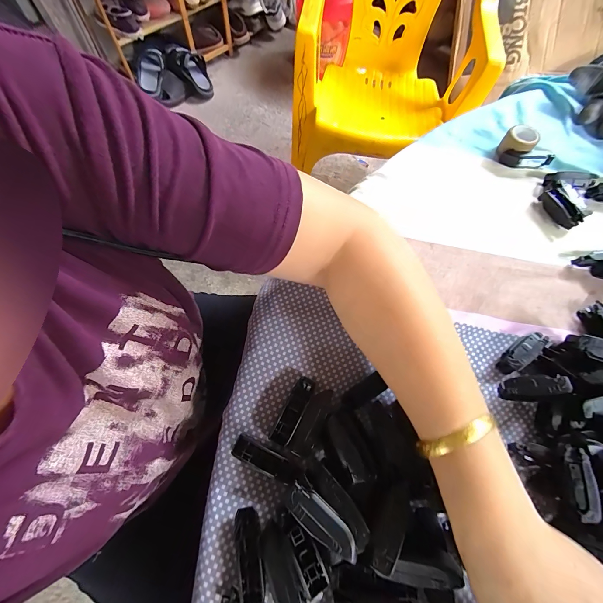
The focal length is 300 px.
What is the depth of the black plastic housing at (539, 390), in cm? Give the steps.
Edges: (497, 388), (572, 388)
Real span ≈ 6.3 cm
Apparent span = 572 − 497 = 75 px
Distance = focal length × real span ÷ apparent span = 300 × 6.3 ÷ 75 = 25.2 cm
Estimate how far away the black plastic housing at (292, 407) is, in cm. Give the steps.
Edges: (309, 379), (276, 443)
Real span ≈ 6.1 cm
Apparent span = √((309 − 276)² + (443 − 379)²) = 72 px
Distance = focal length × real span ÷ apparent span = 300 × 6.1 ÷ 72 = 25.4 cm
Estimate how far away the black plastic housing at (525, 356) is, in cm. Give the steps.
Edges: (500, 373), (542, 334)
Real span ≈ 5.2 cm
Apparent span = √((542 − 500)² + (373 − 334)²) = 57 px
Distance = focal length × real span ÷ apparent span = 300 × 5.2 ÷ 57 = 27.4 cm
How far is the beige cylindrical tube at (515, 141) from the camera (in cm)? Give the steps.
Edges: (500, 141), (539, 139)
Real span ≈ 4.6 cm
Apparent span = √((539 − 500)² + (141 − 139)²) = 39 px
Distance = focal length × real span ÷ apparent span = 300 × 4.6 ÷ 39 = 35.4 cm
